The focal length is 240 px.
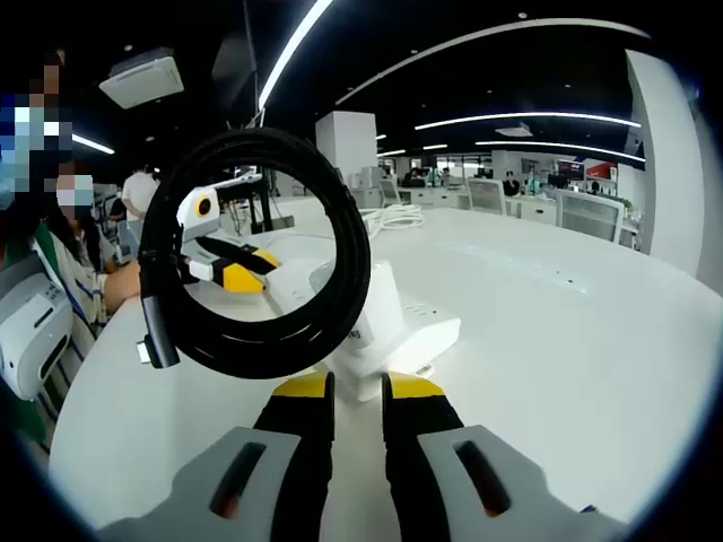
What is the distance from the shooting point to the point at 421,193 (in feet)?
9.57

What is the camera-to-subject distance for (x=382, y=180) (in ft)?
12.41

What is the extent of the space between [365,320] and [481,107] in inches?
201.95

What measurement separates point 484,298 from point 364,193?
4.25 meters

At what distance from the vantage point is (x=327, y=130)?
4.50 meters

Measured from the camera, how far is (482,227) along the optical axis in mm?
590

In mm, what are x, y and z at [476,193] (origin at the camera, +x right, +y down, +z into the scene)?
(1182, -779, 2143)

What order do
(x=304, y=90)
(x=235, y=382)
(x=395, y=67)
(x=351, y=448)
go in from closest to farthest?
(x=351, y=448) < (x=235, y=382) < (x=395, y=67) < (x=304, y=90)

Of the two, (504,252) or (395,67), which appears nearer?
(504,252)

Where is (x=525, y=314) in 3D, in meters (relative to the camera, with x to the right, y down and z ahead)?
(0.168, 0.045, 0.197)

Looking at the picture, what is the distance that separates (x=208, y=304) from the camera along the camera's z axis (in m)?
0.26

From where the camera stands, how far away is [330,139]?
14.663ft

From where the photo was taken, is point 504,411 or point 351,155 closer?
point 504,411

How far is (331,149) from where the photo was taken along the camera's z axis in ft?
14.81

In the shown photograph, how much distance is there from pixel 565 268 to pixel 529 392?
0.31 meters

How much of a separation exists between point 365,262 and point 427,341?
7.5cm

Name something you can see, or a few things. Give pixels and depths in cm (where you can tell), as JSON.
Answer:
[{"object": "charger", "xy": [380, 321], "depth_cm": 12.9}, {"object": "cable", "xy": [339, 226]}, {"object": "power strip", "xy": [425, 339], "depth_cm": 14.2}]

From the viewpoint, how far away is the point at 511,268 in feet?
1.02
